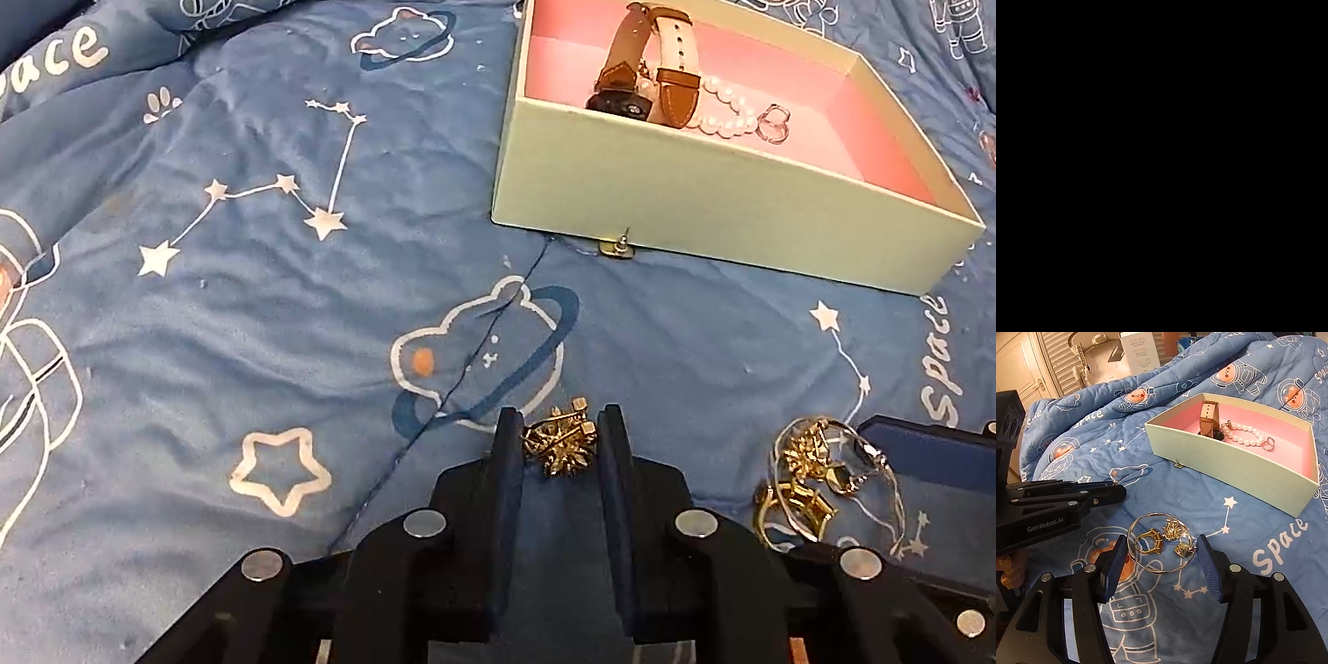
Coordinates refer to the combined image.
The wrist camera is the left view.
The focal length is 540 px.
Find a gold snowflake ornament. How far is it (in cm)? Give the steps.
Position in the image: (559, 441)
Endpoints: (549, 411), (572, 476)
Size in pixels = √((572 − 549)² + (476 − 411)²) = 69 px
Real size ≈ 1.7 cm
Depth = focal length × real size ÷ size in pixels = 540 × 1.7 ÷ 69 = 13.3 cm
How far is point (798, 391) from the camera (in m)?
0.162
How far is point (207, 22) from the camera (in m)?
0.176
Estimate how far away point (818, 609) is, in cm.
6.2
